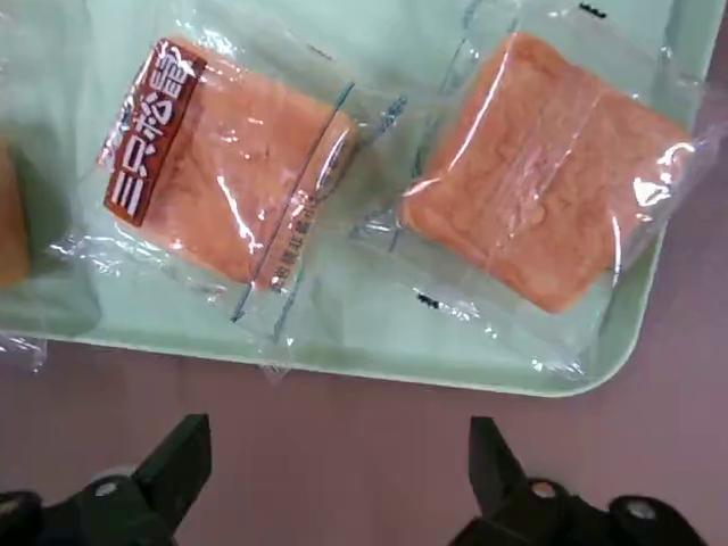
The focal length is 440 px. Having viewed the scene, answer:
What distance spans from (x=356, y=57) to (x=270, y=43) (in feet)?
0.121

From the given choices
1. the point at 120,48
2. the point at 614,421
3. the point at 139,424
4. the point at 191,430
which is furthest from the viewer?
the point at 139,424

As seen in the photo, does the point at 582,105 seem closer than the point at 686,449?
Yes

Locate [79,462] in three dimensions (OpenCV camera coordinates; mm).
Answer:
(-160, 102, 244)

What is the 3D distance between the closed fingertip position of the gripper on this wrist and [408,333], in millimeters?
64

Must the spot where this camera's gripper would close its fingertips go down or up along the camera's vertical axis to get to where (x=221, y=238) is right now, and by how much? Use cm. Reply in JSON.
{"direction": "up", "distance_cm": 6.5}

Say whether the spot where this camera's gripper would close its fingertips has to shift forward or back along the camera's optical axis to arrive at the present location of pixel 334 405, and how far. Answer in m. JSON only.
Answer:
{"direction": "forward", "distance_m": 0.065}

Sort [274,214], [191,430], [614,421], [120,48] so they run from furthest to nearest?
1. [614,421]
2. [120,48]
3. [274,214]
4. [191,430]

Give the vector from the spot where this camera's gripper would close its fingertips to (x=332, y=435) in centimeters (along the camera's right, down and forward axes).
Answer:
(-0.9, 2.9, 6.9)

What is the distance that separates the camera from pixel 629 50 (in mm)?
172

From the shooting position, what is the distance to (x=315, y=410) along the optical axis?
0.223m

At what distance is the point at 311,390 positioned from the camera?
0.220 metres

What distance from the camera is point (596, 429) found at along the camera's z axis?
21.2 cm

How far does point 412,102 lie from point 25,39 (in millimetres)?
170

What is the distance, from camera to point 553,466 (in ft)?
0.717

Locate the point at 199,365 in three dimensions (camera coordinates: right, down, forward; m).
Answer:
(-0.084, 0.044, 0.223)

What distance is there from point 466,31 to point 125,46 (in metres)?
0.145

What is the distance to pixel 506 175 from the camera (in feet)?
0.453

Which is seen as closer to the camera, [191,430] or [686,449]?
[191,430]

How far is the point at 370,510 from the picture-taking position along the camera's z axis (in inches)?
9.22

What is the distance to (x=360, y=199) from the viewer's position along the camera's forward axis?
195 millimetres

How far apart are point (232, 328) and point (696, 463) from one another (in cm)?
23.5

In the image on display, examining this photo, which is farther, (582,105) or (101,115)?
(101,115)

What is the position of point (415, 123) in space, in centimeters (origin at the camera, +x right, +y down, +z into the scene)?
(2.1, -6.6, 18.6)

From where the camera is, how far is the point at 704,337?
19.7 cm

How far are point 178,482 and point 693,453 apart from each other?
0.230 meters

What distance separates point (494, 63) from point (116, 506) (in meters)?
0.152
